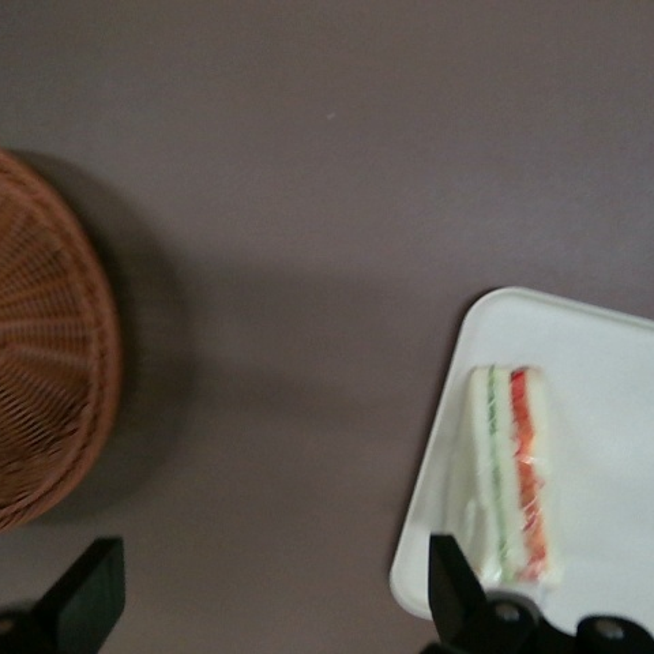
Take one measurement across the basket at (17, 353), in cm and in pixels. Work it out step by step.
True size: about 24.9 cm
Edges: (17, 161), (17, 525)
Size in the image = 525 - 161 = 364 px
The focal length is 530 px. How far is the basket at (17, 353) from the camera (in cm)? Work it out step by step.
Distance = focal length * true size / size in the image = 530 * 24.9 / 364 = 36.3 cm
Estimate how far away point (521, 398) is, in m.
0.364
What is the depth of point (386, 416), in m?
0.398
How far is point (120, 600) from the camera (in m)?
0.138
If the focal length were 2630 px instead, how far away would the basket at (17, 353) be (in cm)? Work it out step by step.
Distance = focal length * true size / size in the image = 2630 * 24.9 / 364 = 179.9 cm
